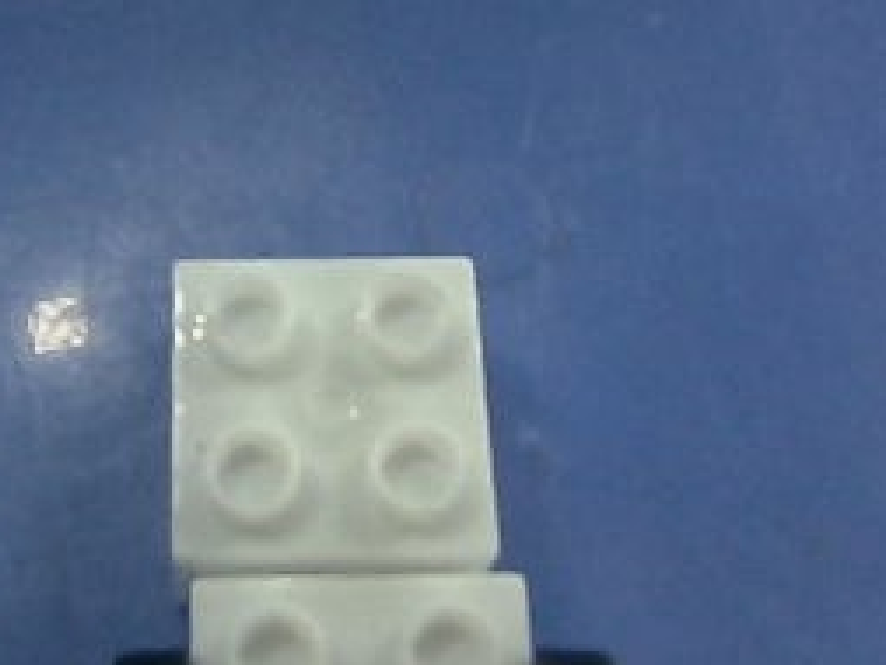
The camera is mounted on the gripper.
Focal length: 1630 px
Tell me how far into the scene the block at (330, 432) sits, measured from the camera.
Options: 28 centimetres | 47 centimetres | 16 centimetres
16 centimetres
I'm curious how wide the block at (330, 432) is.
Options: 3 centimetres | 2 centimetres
3 centimetres
